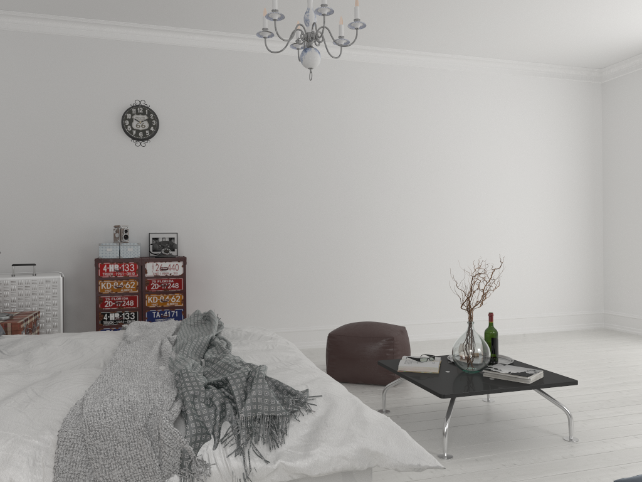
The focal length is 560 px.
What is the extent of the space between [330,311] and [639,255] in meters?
3.48

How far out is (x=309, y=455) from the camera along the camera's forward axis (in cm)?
179

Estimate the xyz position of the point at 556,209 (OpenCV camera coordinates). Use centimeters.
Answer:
(270, -36, 639)

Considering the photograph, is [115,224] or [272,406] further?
[115,224]

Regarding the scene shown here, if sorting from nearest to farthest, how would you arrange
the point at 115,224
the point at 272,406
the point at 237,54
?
the point at 272,406
the point at 115,224
the point at 237,54

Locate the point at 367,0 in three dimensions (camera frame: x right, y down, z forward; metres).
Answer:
(0.38, -1.97, 4.56)

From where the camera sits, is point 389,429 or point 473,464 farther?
point 473,464

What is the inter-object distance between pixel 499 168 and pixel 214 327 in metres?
4.28

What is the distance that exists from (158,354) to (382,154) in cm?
379

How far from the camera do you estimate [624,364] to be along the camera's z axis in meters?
4.66

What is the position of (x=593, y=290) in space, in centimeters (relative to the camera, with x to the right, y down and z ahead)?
(320, 58, 654)

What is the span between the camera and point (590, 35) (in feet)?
17.7

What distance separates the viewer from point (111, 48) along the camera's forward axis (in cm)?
500

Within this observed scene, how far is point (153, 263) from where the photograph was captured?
4.83 m

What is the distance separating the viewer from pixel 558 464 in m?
2.63

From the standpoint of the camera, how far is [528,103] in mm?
6279

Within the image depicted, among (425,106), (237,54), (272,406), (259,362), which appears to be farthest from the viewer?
(425,106)

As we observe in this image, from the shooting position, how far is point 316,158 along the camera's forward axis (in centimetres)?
556

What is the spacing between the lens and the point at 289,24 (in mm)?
5034

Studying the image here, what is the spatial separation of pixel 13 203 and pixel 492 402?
4.16 metres

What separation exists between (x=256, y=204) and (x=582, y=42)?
12.0ft

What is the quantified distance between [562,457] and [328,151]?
12.0 feet

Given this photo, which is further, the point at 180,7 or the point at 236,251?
the point at 236,251
